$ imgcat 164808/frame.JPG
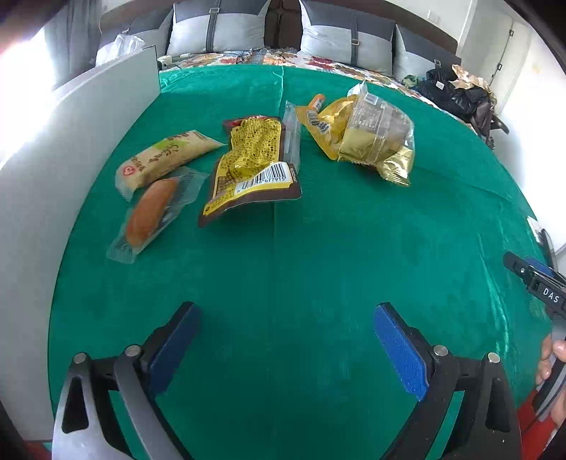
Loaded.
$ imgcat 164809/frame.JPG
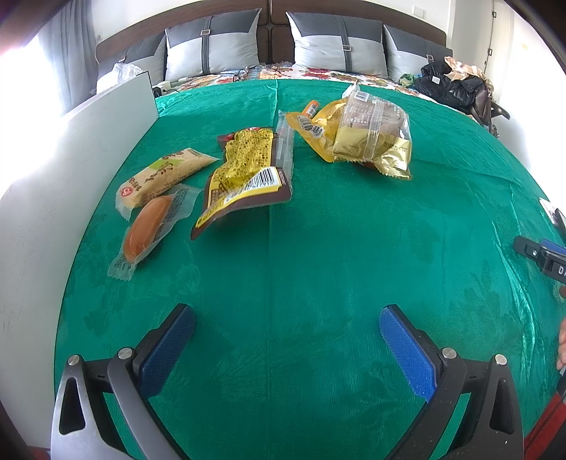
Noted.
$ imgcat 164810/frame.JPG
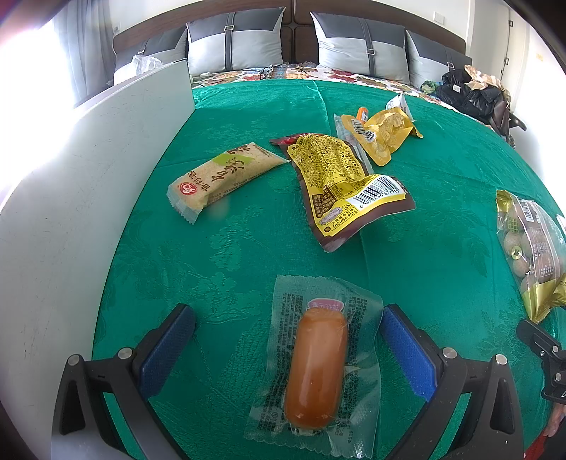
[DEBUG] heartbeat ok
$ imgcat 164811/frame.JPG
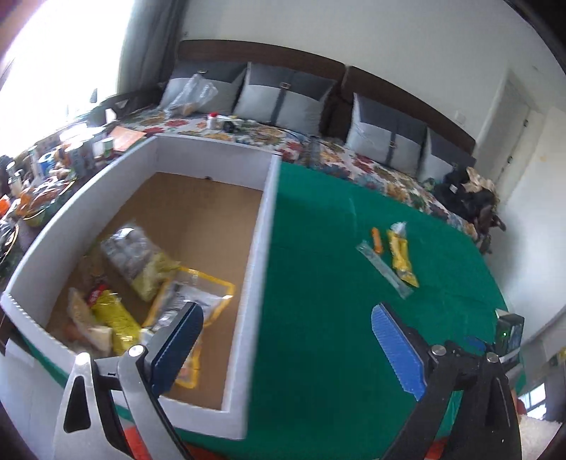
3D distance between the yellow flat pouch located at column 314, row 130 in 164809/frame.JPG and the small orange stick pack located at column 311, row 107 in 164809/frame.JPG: 93mm
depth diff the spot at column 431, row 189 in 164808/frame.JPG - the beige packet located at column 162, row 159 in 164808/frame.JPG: 51mm
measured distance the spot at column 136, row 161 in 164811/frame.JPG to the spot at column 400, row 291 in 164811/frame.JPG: 628mm
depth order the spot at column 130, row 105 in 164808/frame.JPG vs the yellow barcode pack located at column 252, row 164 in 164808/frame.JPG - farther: The spot at column 130, row 105 in 164808/frame.JPG
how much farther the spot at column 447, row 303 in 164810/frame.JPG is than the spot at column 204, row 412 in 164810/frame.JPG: 30mm
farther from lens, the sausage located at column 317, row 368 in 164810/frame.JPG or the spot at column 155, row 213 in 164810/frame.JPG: The spot at column 155, row 213 in 164810/frame.JPG
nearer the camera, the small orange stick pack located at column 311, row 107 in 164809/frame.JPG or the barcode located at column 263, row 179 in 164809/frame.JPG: The barcode
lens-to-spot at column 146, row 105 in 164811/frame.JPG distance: 1170mm
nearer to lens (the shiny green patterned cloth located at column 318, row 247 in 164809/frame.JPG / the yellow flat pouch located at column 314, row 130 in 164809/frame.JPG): The shiny green patterned cloth
